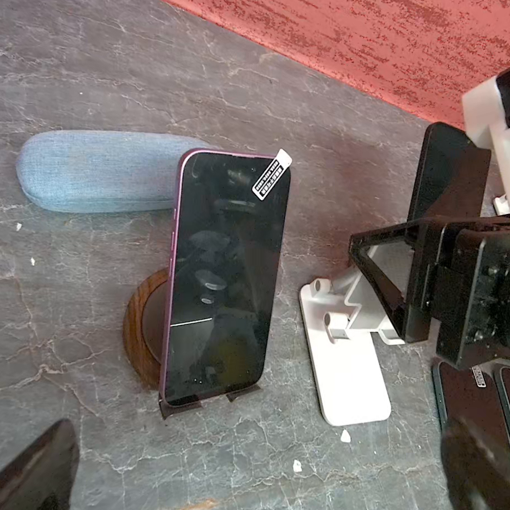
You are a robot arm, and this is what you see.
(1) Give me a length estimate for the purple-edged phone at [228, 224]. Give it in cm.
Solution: Estimated 14.4 centimetres.
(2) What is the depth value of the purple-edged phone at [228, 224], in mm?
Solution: 216 millimetres, roughly.
